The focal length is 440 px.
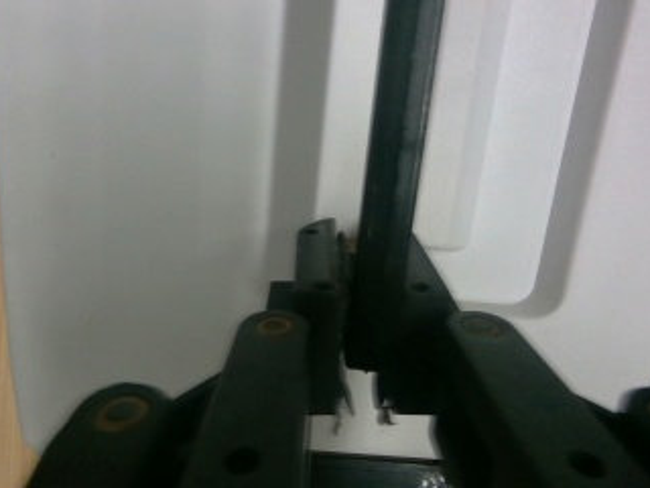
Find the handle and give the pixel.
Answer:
(399, 133)

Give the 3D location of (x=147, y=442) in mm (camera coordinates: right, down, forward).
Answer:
(-22, 24, 53)

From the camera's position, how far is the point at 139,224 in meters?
0.16

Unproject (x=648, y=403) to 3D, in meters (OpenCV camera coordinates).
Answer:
(0.045, 0.022, 0.062)

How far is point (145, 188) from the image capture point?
15.3cm

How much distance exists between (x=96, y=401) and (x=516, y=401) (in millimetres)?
57

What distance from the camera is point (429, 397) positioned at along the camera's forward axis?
3.28 inches

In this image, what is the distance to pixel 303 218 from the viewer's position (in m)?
0.15

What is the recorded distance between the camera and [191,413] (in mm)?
65

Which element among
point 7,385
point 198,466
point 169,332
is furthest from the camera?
point 7,385

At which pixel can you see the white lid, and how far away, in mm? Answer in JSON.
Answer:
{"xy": [145, 184], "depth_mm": 152}

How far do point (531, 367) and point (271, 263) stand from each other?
4.14 inches

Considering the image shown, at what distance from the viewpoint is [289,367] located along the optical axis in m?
0.07

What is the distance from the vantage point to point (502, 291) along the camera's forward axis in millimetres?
163

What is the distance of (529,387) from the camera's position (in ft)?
0.20

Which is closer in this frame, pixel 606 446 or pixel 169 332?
pixel 606 446

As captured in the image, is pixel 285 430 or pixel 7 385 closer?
pixel 285 430

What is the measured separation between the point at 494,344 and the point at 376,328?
0.067ft
